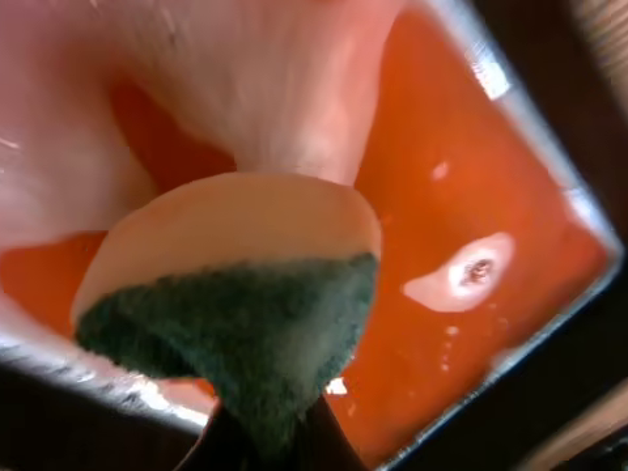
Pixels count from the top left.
1. What depth does the camera see the surface at (578, 342) at? Give it in cm.
The depth is 21.1 cm.
2. Quick sanity check: the surface at (394, 441) more than 55 cm out from the camera?
no
3. Tell me if the surface at (530, 166) is nearer to the camera than 9 cm.
no
4. Tell me: the surface at (360, 397) or the surface at (245, 83), which is nearer the camera?
the surface at (245, 83)
